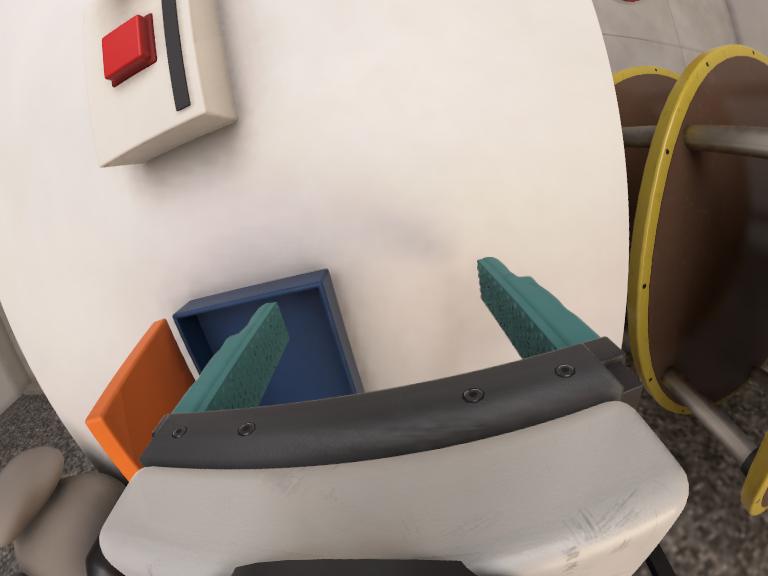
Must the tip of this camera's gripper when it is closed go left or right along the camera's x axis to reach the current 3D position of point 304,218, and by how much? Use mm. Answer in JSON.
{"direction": "left", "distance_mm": 51}

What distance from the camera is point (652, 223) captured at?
273 millimetres

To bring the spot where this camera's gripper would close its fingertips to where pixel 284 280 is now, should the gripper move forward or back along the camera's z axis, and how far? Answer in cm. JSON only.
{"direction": "forward", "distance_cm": 4.5}

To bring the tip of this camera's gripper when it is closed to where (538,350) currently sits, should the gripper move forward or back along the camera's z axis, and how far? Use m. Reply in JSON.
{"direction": "back", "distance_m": 0.079}

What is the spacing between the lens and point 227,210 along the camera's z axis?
0.726 ft

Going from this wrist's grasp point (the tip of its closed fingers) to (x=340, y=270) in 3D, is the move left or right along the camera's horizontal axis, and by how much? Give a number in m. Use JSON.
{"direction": "left", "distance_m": 0.028}

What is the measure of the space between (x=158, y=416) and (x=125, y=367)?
0.108ft

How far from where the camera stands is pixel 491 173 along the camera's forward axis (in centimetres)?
21.5

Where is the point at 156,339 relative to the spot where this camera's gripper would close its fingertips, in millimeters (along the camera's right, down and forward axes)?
(-143, 26, 0)

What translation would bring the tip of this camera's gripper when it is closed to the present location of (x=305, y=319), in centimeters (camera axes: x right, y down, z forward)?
(-5.5, 1.6, 6.1)

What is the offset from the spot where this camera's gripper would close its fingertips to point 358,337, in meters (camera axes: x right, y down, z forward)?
(-0.017, 0.030, 0.071)

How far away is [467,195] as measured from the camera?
220 mm

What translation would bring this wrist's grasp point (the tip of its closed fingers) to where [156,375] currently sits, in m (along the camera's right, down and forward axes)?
(-0.133, 0.045, -0.016)

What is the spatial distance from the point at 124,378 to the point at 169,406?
0.152ft

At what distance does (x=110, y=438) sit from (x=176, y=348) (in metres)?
0.116

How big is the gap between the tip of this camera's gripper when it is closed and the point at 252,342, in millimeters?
72

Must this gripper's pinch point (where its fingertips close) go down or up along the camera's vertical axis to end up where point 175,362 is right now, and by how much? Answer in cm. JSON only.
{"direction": "down", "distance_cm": 4.5}

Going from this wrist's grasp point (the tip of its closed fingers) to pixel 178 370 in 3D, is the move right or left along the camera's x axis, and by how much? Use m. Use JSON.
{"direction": "left", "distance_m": 0.140}

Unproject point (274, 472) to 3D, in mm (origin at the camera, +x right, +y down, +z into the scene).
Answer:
(-20, 34, 55)

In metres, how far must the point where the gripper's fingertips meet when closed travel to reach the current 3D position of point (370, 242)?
0.060
